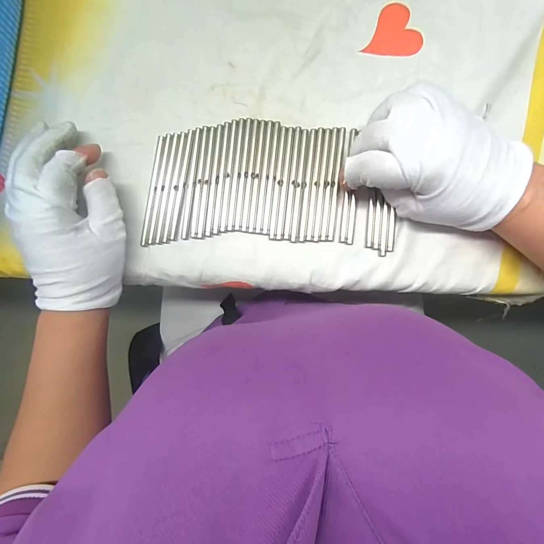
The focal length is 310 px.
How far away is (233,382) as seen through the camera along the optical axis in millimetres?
180

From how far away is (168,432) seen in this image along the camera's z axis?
0.17 meters

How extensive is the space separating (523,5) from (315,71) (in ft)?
0.56

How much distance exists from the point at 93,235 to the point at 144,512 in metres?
0.17

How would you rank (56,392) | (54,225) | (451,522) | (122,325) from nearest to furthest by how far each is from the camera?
(451,522) → (54,225) → (56,392) → (122,325)

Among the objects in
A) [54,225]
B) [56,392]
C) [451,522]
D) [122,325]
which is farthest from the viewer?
[122,325]

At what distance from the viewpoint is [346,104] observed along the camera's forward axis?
9.94 inches

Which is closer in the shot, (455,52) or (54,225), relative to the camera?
(54,225)

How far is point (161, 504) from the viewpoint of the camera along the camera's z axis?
5.55 inches

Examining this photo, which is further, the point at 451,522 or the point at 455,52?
the point at 455,52

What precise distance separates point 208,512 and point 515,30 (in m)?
0.39

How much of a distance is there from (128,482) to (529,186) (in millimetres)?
297

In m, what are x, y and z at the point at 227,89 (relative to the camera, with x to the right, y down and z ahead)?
(-0.037, -0.152, 0.256)

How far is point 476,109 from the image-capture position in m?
0.25

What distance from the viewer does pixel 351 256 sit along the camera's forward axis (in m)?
0.26

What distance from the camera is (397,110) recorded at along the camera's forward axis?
0.665 feet

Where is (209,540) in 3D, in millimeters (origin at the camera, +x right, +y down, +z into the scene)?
(-26, 113, 129)

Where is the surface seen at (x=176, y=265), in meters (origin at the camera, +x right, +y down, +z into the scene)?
(-0.081, -0.006, 0.262)

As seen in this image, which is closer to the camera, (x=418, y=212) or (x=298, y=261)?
(x=418, y=212)

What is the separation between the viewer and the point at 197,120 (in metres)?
0.26

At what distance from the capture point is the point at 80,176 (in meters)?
0.23

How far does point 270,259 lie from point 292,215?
41 mm

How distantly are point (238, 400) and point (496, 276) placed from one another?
0.23 metres
